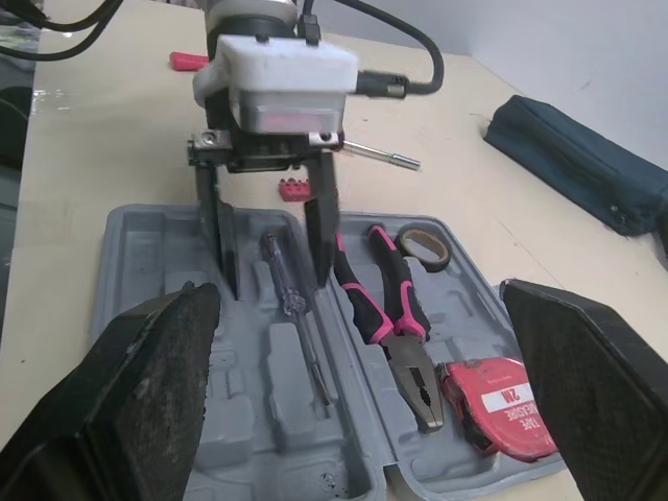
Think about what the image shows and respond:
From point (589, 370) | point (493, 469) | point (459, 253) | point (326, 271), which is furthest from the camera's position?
point (459, 253)

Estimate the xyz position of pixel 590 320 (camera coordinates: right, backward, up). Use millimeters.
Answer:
(43, -68, -12)

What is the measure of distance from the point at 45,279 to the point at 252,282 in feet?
0.356

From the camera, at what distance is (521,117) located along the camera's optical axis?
0.519m

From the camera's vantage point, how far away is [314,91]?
0.448 ft

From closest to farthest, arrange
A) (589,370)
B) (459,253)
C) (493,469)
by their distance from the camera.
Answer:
(589,370) → (493,469) → (459,253)

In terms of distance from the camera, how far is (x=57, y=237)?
0.777 ft

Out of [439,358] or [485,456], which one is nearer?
[485,456]

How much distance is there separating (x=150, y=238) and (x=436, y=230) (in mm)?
209

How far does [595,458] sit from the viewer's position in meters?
0.066

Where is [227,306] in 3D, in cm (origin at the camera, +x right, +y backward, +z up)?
(-6.0, -22.2, -3.0)

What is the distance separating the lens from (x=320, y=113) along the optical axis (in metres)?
0.143

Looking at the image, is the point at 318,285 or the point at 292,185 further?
the point at 292,185

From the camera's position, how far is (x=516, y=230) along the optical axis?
0.395 metres

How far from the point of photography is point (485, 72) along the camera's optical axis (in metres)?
0.804

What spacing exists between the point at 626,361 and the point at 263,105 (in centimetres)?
12.0

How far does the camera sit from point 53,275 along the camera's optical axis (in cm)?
21.8

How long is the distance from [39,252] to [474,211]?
35.0 cm

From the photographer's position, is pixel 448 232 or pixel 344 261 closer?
pixel 344 261

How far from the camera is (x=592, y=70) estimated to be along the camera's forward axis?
659mm

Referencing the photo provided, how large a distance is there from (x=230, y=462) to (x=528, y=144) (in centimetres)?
50.6

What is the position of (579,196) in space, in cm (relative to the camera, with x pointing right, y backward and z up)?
(28.8, -48.1, 6.4)
